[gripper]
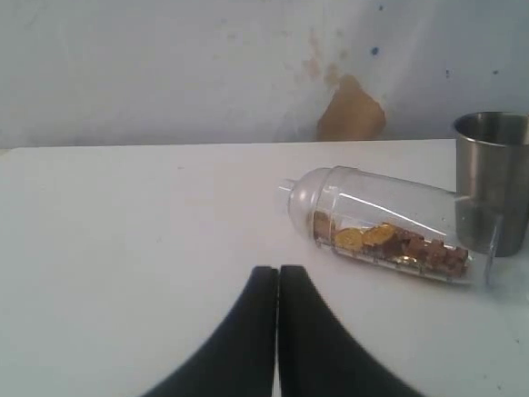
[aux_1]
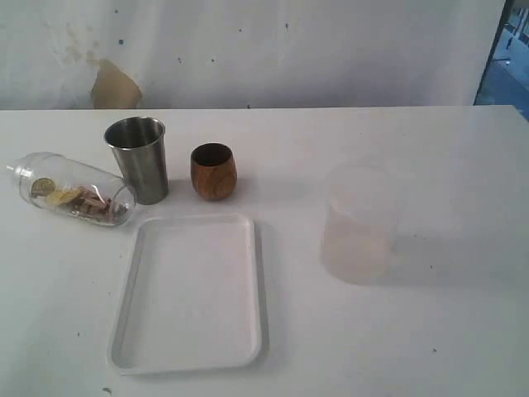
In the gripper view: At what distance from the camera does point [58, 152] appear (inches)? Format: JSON {"result_in": 28.8}
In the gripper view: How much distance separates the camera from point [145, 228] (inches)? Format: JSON {"result_in": 20.1}
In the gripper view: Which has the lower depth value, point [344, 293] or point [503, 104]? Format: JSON {"result": "point [344, 293]"}
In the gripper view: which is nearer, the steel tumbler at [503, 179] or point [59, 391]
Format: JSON {"result": "point [59, 391]"}
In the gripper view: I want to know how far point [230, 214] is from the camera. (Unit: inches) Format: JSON {"result_in": 20.6}
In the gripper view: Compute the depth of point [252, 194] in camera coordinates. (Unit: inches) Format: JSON {"result_in": 22.3}
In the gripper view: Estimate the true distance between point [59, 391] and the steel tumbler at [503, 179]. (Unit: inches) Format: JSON {"result_in": 14.9}
